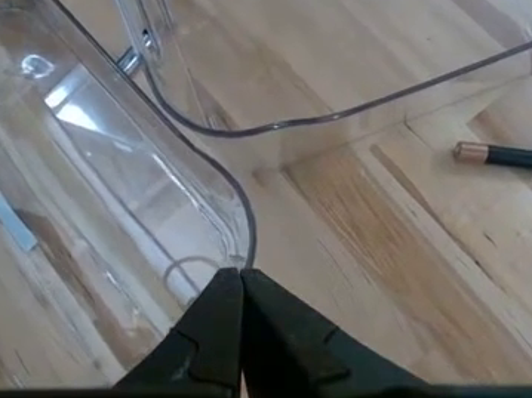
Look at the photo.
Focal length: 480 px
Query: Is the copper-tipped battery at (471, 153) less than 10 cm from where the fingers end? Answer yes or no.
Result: no
